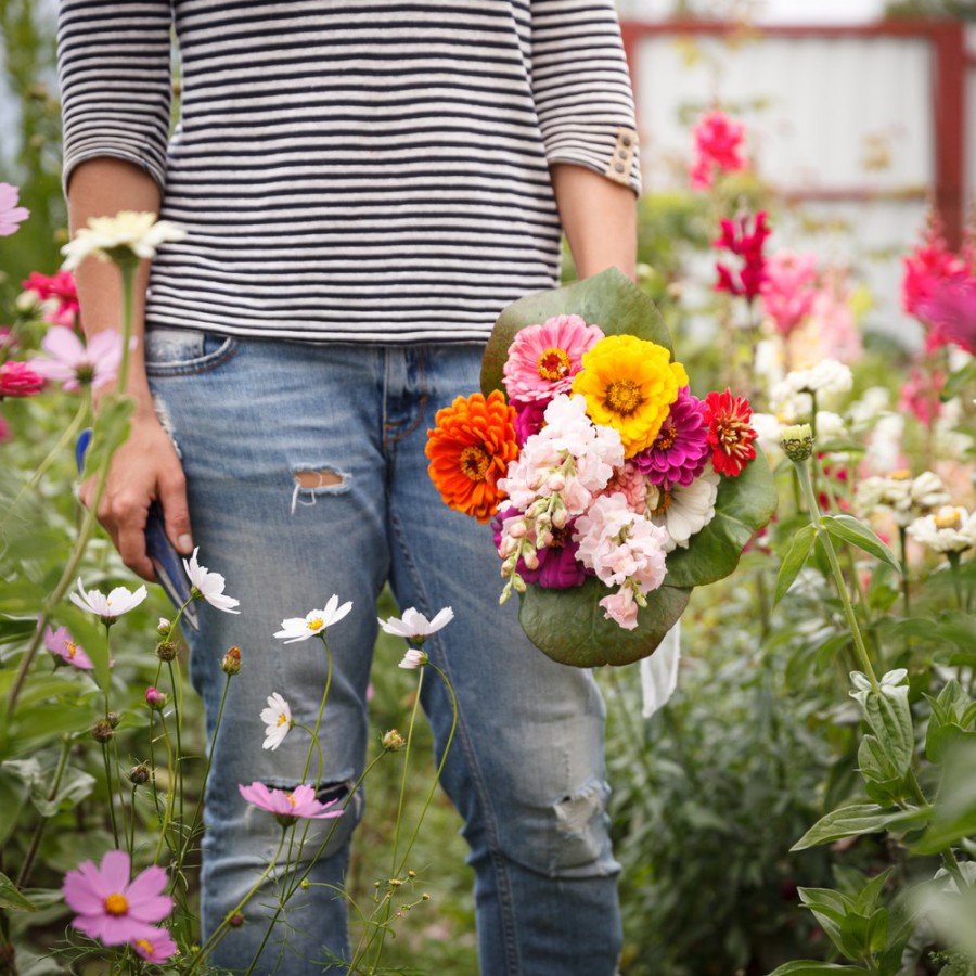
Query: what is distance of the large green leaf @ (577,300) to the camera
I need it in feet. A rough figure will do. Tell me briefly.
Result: About 5 feet.
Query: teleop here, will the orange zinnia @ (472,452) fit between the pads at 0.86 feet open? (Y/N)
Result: Y
